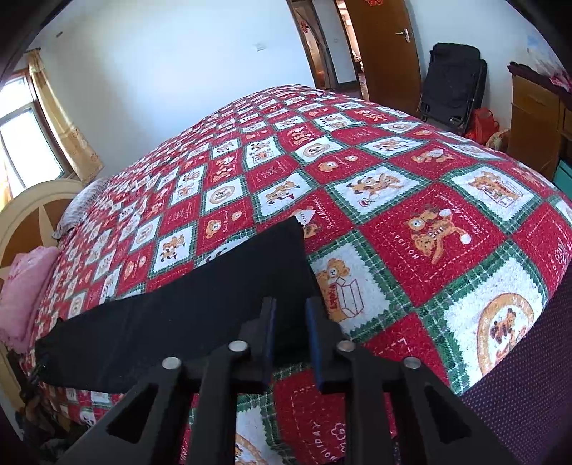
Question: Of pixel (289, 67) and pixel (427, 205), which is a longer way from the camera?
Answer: pixel (289, 67)

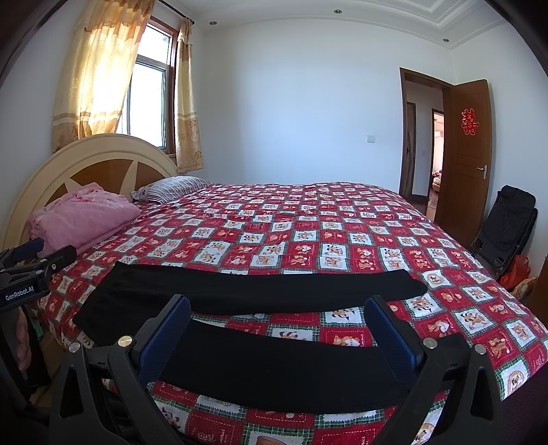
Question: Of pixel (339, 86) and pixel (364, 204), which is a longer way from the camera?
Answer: pixel (339, 86)

